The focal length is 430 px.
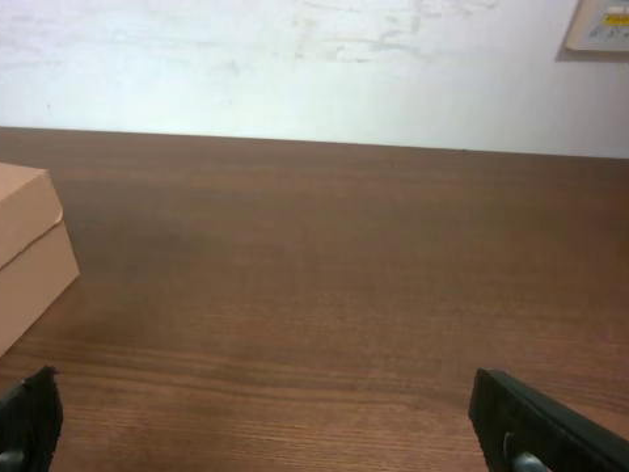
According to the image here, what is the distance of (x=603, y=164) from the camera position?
0.63 metres

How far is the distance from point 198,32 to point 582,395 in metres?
0.54

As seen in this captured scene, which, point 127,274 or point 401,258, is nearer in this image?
point 127,274

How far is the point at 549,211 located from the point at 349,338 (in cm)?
32.0

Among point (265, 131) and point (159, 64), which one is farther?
point (265, 131)

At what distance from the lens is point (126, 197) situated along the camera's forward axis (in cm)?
45.0

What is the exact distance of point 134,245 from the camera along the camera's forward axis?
15.09 inches

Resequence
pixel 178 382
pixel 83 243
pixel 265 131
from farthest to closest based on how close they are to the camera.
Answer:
pixel 265 131 → pixel 83 243 → pixel 178 382

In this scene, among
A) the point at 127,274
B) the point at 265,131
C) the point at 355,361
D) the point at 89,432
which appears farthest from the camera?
the point at 265,131

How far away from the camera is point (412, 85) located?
22.82 inches

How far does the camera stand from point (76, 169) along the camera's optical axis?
48.9cm

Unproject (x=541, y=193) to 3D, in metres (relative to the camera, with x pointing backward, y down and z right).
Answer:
(-0.542, -0.052, 0.273)

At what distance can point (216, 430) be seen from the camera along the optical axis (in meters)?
0.25

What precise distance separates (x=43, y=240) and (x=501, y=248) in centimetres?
40.7

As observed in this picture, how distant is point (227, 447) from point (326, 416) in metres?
0.06

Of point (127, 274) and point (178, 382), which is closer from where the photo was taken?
point (178, 382)

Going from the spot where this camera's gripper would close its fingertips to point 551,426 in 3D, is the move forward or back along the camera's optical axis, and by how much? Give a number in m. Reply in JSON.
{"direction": "back", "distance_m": 0.020}

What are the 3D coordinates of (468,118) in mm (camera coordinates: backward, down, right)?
(-612, -163, 211)

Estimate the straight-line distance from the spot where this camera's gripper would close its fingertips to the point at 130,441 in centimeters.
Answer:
19.4

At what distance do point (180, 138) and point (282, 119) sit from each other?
0.15 metres

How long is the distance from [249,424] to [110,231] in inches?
9.64

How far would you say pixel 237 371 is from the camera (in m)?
0.29

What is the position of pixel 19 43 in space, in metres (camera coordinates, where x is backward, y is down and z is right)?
(-0.517, -0.254, -0.389)

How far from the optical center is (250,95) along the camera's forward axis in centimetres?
57.5

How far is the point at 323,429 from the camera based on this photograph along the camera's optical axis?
0.854 feet

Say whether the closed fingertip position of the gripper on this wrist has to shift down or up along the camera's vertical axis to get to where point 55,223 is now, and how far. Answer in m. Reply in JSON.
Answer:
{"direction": "up", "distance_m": 0.044}

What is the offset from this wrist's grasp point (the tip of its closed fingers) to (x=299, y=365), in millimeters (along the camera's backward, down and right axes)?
(-203, 55, -1)
